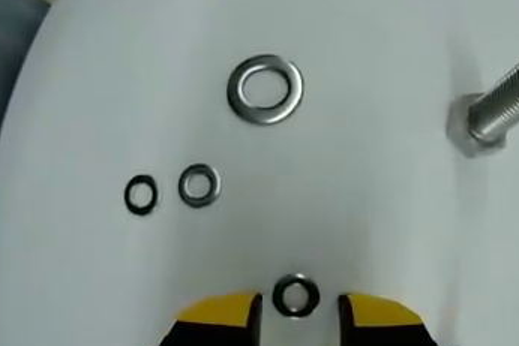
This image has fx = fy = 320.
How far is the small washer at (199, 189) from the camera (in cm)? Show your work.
True size ≈ 1.9 cm
Edges: (199, 164), (199, 207)
Size in pixels = 207 - 164 = 43 px
Depth = focal length · true size / size in pixels = 320 · 1.9 / 43 = 14.1 cm
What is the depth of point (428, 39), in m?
0.151
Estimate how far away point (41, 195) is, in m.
0.134
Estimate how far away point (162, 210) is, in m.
0.131
